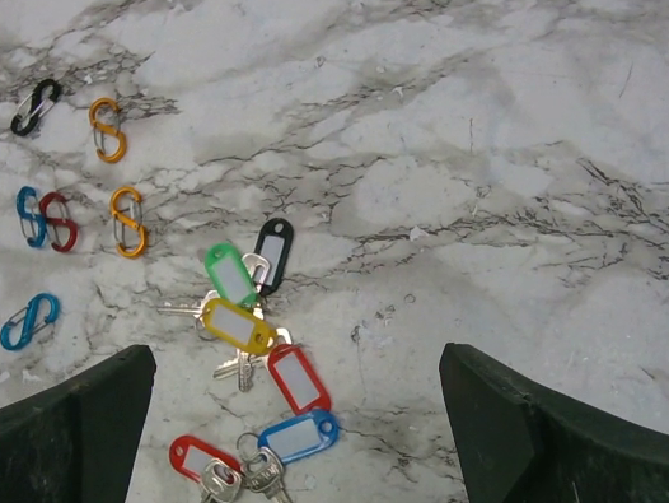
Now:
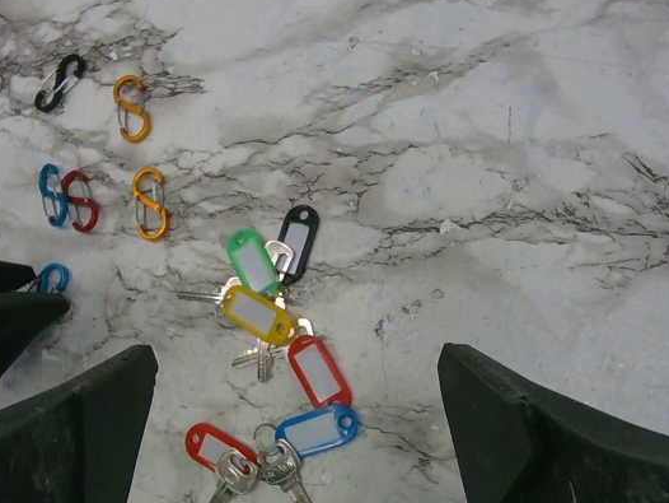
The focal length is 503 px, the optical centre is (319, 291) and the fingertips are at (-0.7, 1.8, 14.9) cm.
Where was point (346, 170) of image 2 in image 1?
[318, 182]
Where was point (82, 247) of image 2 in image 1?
[61, 267]
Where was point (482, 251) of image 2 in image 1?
[450, 256]
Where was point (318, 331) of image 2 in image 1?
[296, 339]
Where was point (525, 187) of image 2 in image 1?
[489, 194]
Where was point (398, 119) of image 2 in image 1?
[366, 132]
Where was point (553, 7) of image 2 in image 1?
[507, 24]
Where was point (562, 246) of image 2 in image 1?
[525, 248]
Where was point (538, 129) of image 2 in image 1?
[498, 138]
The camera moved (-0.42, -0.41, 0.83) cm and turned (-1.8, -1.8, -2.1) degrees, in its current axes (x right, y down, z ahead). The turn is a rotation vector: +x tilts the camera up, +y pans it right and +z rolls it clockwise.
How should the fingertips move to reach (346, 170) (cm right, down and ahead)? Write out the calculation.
Match in image 1: (318, 182)
Lens distortion: small
Without the rotation = (318, 182) rotated by (1.8, 1.8, 2.1) degrees = (338, 166)
Shift in x = 338 - 346 = -8 px, too small to triangulate
Depth by eye ≈ 29.4 cm
Right of the camera = (x - centre x) * depth / focal length = (346 - 319) * 29.4 / 503 = 1.6 cm
Down from the camera = (y - centre y) * depth / focal length = (170 - 291) * 29.4 / 503 = -7.1 cm
Offset = (right, down, depth) - fingertips = (1.6, -7.1, 29.4) - (-0.7, 1.8, 14.9) = (2.3, -8.9, 14.5) cm
Between the fingers? no
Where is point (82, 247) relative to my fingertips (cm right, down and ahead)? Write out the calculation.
Match in image 1: (61, 267)
Lens distortion: small
Without the rotation = (61, 267) rotated by (1.8, 1.8, 2.1) degrees = (81, 243)
Shift in y = 243 - 247 = -4 px, too small to triangulate
Depth by eye ≈ 34.6 cm
Right of the camera ≈ -16.5 cm
Down from the camera ≈ -3.0 cm
Offset = (right, down, depth) - fingertips = (-16.5, -3.0, 34.6) - (-0.7, 1.8, 14.9) = (-15.8, -4.8, 19.7) cm
Between the fingers? no
